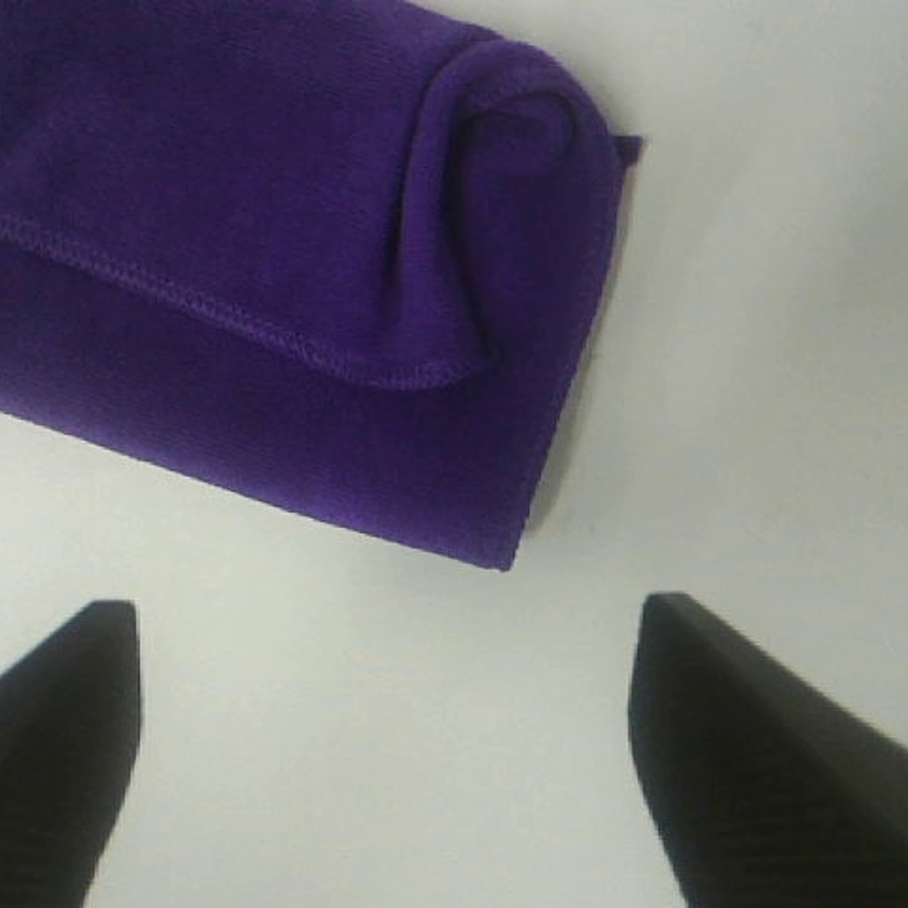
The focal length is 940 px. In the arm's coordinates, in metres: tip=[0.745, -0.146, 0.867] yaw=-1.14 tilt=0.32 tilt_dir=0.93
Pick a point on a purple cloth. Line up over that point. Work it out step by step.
Purple cloth: pixel (275, 250)
Where the gripper would land: (442, 514)
Gap right in the image ≈ -0.038 m
Gap up in the image ≈ 0.063 m
Image right, in the arm's axes = (cos(yaw), sin(yaw)) = (cos(-1.14), sin(-1.14)) = (0.418, -0.909)
Image up, in the arm's axes = (-sin(yaw), cos(yaw)) = (0.909, 0.418)
Move = gap right * image right + gap up * image up = -0.038 * (0.418, -0.909) + 0.063 * (0.909, 0.418) = (0.041, 0.061) m
Goal = tip + move = (0.745, -0.146) + (0.041, 0.061) = (0.786, -0.085) m
Length of the move = sqrt(0.041^2 + 0.061^2) = 0.073 m
Already lined up (within 0.02 m)? 0.073 >= 0.02, so no
